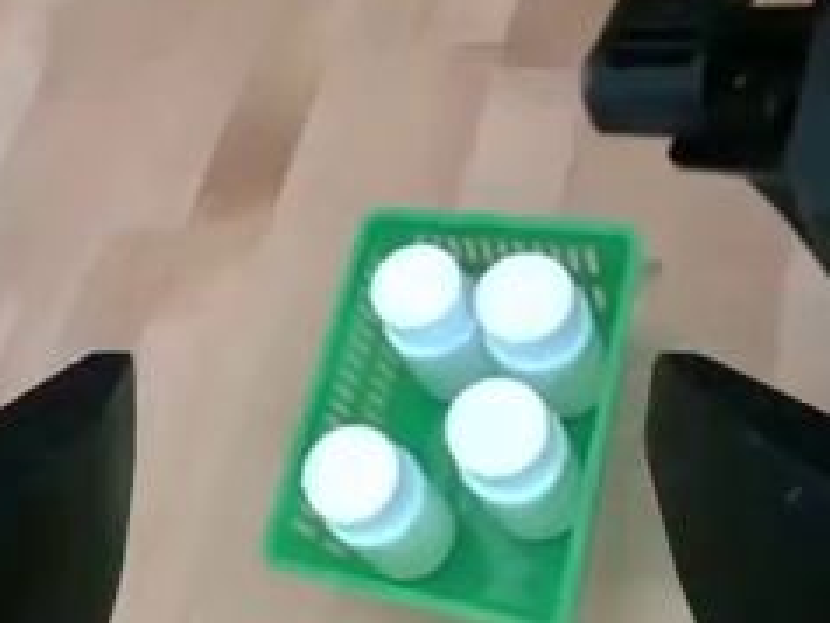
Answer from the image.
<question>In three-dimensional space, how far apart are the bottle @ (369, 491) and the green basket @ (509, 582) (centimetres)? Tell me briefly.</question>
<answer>I get 7.4 centimetres.</answer>
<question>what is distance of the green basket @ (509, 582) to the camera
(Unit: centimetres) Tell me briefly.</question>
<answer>The depth is 42.2 centimetres.</answer>
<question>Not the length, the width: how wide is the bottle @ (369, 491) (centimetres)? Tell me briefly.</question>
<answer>I'd say 3.7 centimetres.</answer>
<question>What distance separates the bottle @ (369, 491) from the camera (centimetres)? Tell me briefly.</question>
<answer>Looks like 39.6 centimetres.</answer>
